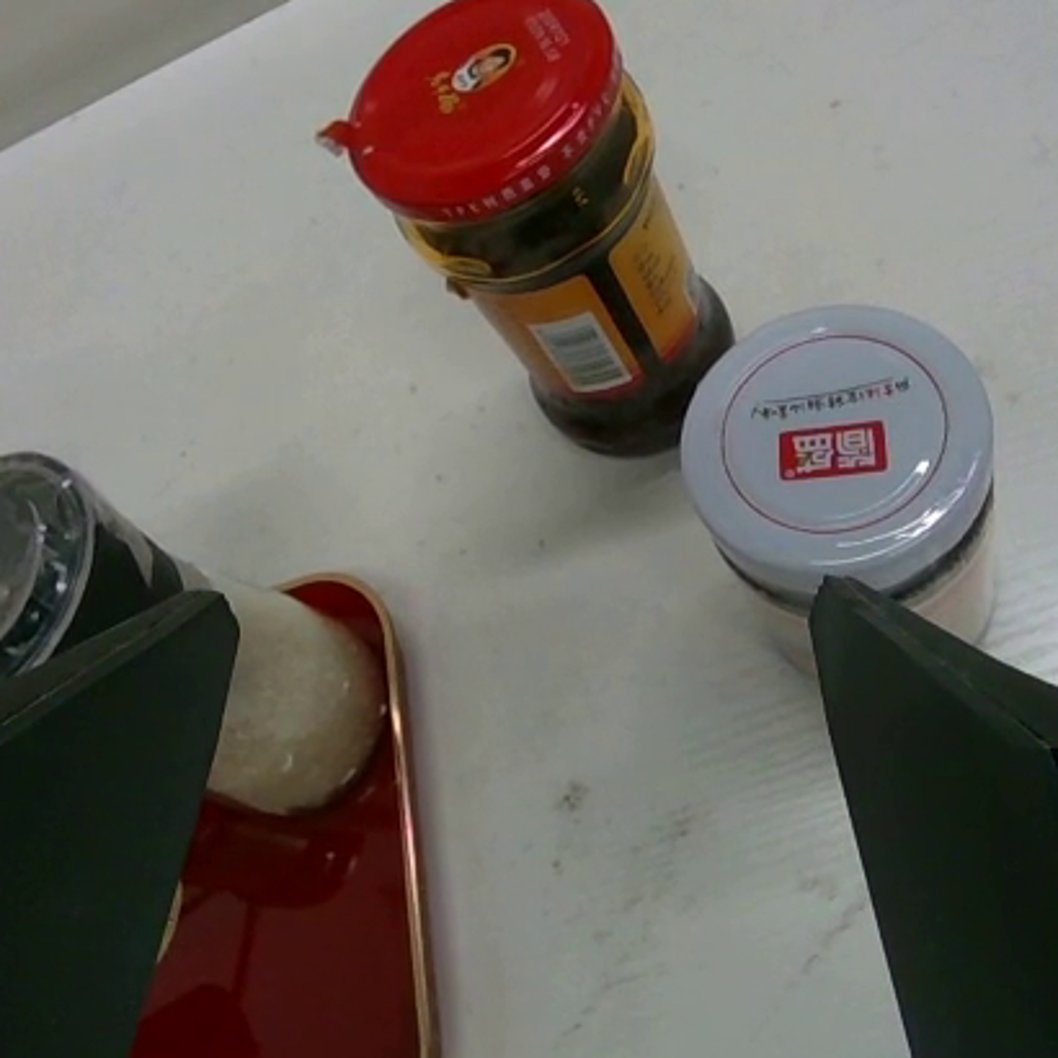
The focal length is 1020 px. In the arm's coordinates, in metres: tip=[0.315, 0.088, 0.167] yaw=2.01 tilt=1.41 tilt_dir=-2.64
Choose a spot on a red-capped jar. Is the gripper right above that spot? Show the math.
Red-capped jar: at (501, 130)
Spot straight below the gripper: (753, 805)
Offset right in the image ≈ -0.009 m
Offset up in the image ≈ 0.114 m
Image right, in the arm's axes = (cos(yaw), sin(yaw)) = (cos(2.01), sin(2.01)) = (-0.425, 0.905)
Image up, in the arm's axes = (-sin(yaw), cos(yaw)) = (-0.905, -0.425)
Move = offset right × image right + offset up × image up = -0.009 × (-0.425, 0.905) + 0.114 × (-0.905, -0.425) = (-0.099, -0.057) m
Target = tip + move = (0.315, 0.088) + (-0.099, -0.057) = (0.216, 0.031) m
Length of the move = √((-0.099)² + (-0.057)²) = 0.114 m
Lined up (within 0.02 m)? 0.114 ≥ 0.02, so no
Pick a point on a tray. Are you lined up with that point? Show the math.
Tray: at (295, 981)
Spot straight below the gripper: (753, 805)
Offset right in the image ≈ -0.136 m
Offset up in the image ≈ -0.039 m
Image right, in the arm's axes = (cos(yaw), sin(yaw)) = (cos(2.01), sin(2.01)) = (-0.425, 0.905)
Image up, in the arm's axes = (-sin(yaw), cos(yaw)) = (-0.905, -0.425)
Move = offset right × image right + offset up × image up = -0.136 × (-0.425, 0.905) + (-0.039) × (-0.905, -0.425) = (0.093, -0.107) m
Target = tip + move = (0.315, 0.088) + (0.093, -0.107) = (0.408, -0.019) m
Length of the move = √(0.093² + (-0.107)²) = 0.142 m
Lined up (within 0.02 m)? 0.142 ≥ 0.02, so no
